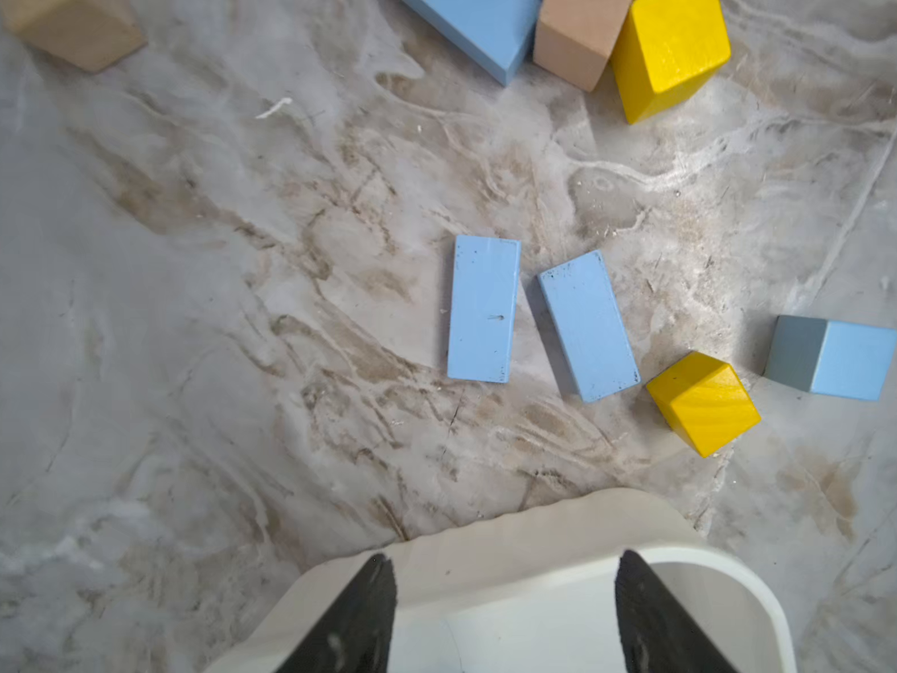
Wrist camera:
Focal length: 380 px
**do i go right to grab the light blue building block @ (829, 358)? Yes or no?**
Yes

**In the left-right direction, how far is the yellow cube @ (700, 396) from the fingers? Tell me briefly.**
Roughly 0.083 metres to the right for the yellow cube @ (700, 396).

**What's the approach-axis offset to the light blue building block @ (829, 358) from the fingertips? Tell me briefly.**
Close to 0.079 metres.

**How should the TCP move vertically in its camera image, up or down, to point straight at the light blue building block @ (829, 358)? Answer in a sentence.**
Shift up, then it points at the light blue building block @ (829, 358).

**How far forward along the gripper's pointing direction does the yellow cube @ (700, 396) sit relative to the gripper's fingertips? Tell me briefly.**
Approximately 0.075 metres.

